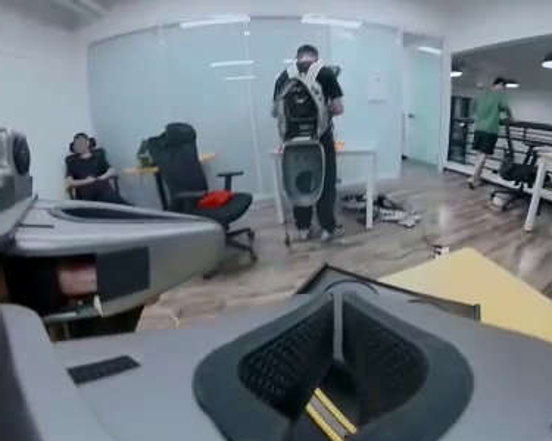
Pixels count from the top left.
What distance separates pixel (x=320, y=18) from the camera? 2.35m
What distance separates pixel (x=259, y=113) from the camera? 2.88m
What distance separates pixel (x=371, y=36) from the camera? 2.44m
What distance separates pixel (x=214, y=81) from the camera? 2.68m
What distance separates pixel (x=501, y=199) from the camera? 1.89m
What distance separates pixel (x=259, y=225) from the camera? 2.54m
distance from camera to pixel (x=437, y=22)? 2.24m
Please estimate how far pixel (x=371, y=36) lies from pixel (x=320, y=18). 0.85m
